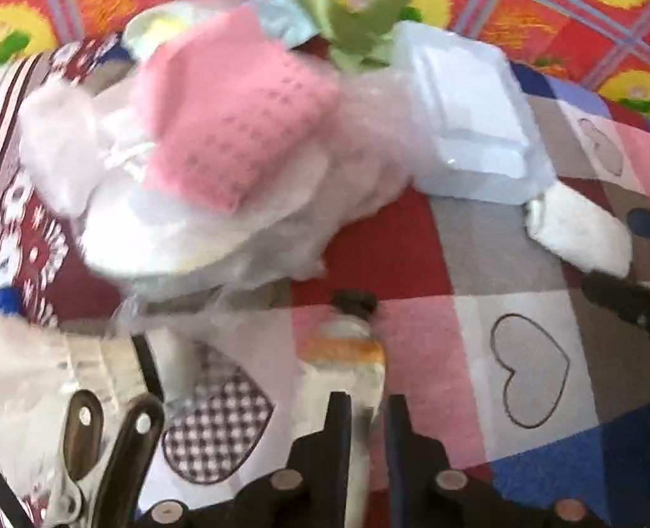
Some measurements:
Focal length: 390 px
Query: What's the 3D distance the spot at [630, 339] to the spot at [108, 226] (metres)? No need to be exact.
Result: 0.32m
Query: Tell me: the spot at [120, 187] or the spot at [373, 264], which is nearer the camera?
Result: the spot at [120, 187]
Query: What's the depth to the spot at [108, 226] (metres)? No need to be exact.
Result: 0.15m
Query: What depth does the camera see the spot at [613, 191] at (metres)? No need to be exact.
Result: 0.25m
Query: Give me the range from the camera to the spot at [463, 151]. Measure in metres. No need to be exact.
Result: 0.20m
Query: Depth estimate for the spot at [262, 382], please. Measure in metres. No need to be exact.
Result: 0.16m
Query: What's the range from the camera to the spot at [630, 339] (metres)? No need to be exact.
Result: 0.20m
